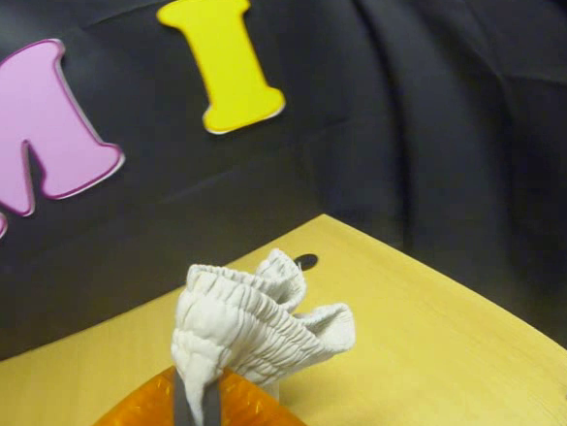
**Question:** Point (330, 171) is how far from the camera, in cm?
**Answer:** about 72.4cm

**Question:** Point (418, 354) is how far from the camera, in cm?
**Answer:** about 32.2cm

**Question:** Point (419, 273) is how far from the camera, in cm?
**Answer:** about 45.4cm

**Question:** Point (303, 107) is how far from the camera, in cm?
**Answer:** about 61.1cm

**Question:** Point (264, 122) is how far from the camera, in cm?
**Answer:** about 57.7cm

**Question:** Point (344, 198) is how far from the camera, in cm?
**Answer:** about 77.8cm

